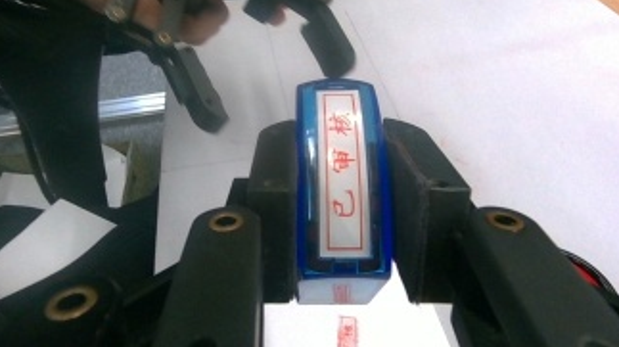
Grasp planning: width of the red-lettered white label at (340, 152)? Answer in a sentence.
Edge to edge, the red-lettered white label at (340, 152) spans 1.0 centimeters.

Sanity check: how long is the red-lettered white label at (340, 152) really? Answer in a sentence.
Tip to tip, the red-lettered white label at (340, 152) measures about 3.7 centimeters.

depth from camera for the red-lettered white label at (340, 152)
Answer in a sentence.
From the lens, the red-lettered white label at (340, 152) is about 8.9 centimeters away.

